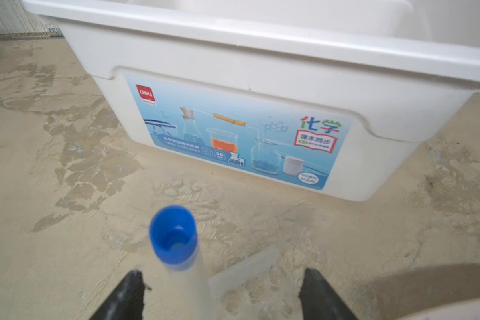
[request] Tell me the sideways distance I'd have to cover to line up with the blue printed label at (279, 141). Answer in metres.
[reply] 0.048 metres right, approximately.
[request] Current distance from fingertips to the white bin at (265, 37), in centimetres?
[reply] Around 11.2 centimetres, I'd say.
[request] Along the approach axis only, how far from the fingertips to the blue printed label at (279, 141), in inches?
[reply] That'd be 5.3 inches.
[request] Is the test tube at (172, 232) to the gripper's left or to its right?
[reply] Easy: left.
